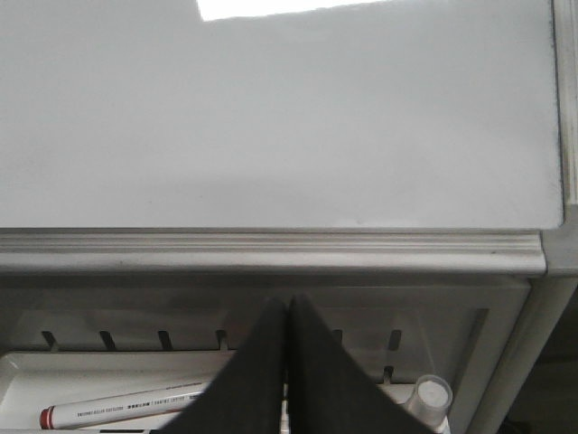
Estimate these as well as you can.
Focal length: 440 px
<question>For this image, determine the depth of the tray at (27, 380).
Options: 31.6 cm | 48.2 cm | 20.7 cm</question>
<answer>31.6 cm</answer>
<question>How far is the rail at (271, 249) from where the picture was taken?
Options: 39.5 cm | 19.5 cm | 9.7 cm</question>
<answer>19.5 cm</answer>
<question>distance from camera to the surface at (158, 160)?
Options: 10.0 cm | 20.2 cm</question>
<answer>20.2 cm</answer>
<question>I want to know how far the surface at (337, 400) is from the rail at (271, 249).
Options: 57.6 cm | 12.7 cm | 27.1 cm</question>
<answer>12.7 cm</answer>
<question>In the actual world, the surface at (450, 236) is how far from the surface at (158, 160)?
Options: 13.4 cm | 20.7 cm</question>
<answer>13.4 cm</answer>
